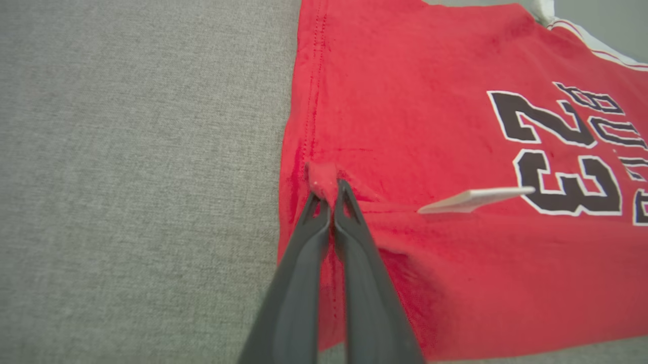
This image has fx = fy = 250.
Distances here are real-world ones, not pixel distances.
Any idea how far the point at (128, 19) is from the point at (502, 287)?
Roughly 279 mm in a straight line.
Of the point at (205, 298) and the point at (128, 19), which has the smaller depth?
It's the point at (205, 298).
Tell me the distance between the camera and the point at (502, 287).
Roughly 122 mm.
What distance separates the point at (292, 175) from the camera?
About 123 mm.
Which one is less deep in the scene, the point at (549, 103) or the point at (178, 205)?
The point at (178, 205).
Give the depth of the point at (414, 210) relative to the camera.
Somewhere near 131 mm.
How far off is the point at (414, 210) from the point at (205, 298)?
107 mm
